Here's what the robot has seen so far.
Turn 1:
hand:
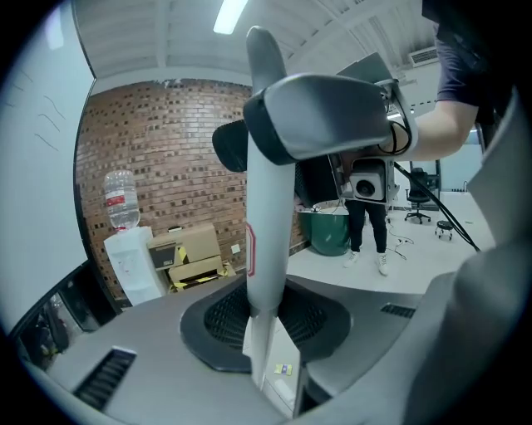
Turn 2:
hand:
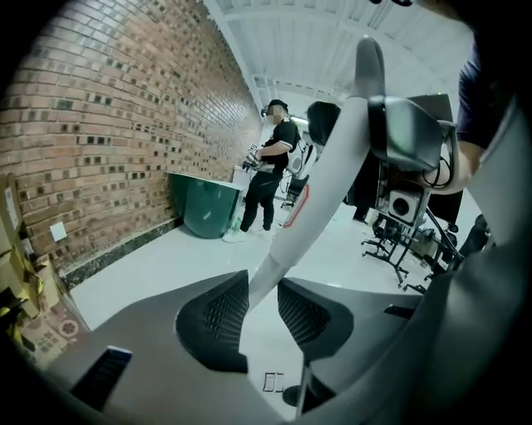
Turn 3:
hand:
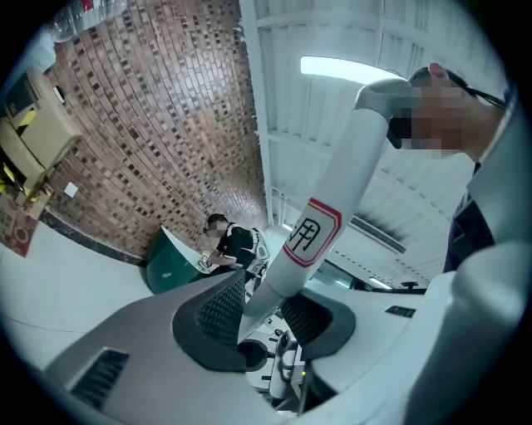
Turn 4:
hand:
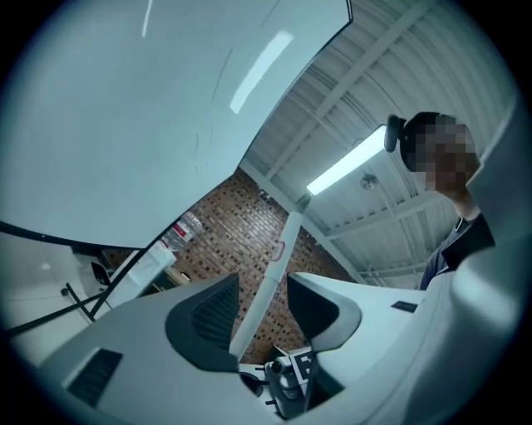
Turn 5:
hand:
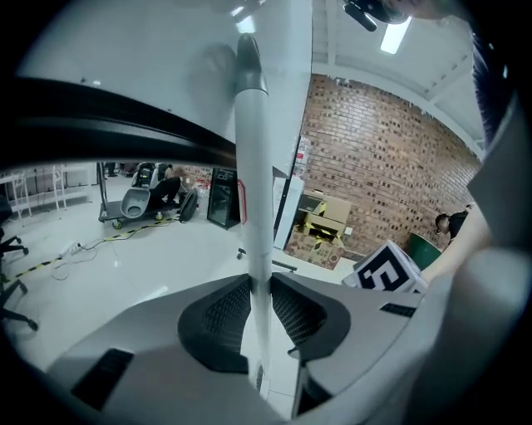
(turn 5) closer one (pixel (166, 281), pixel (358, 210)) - Pixel (166, 281).
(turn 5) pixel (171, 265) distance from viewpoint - 0.799 m.
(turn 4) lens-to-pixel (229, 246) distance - 1.501 m.
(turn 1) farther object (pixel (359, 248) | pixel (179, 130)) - Pixel (359, 248).
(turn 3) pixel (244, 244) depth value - 1.238 m.
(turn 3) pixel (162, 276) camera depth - 0.907 m.
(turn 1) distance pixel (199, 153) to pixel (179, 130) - 0.304 m.
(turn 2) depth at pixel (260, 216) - 2.296 m.
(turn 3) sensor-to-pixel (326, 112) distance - 1.288 m.
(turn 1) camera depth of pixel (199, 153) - 1.086 m.
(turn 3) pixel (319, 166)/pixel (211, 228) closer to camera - Pixel (211, 228).
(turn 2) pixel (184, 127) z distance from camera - 0.983 m.
